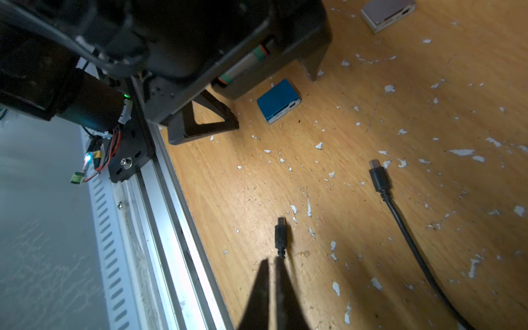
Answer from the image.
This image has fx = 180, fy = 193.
**Question:** If the image is read out row by row starting from the top, is the blue charger reached after the black plug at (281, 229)?
**Answer:** no

**Question:** Treated as a south-up map, would the black plug lie to the north of the blue charger?
**Answer:** yes

